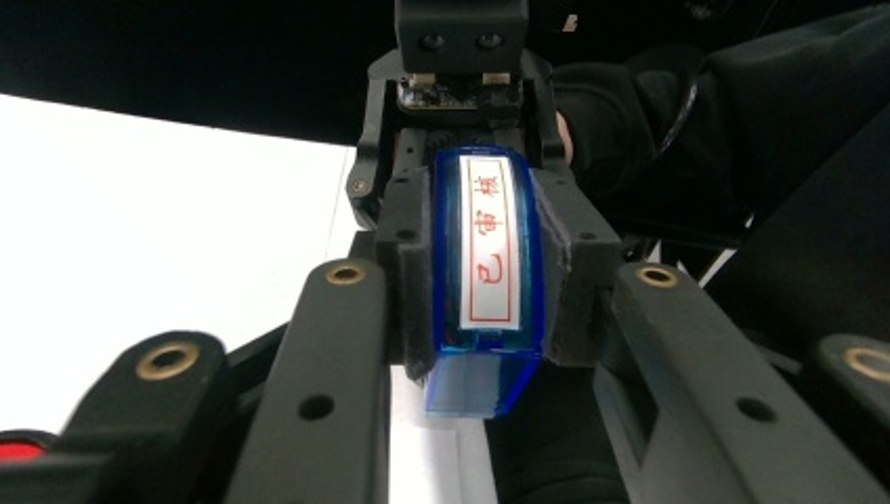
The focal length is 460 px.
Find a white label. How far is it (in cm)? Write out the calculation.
Pixel: (490, 255)
Endpoints: (462, 242), (517, 242)
Size in the image = 517 - 462 = 55 px
Physical size ≈ 1.2 cm
Depth = focal length * physical size / size in the image = 460 * 1.2 / 55 = 10.0 cm
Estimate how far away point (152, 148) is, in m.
0.432
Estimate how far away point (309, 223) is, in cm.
39.2
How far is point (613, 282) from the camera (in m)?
0.088
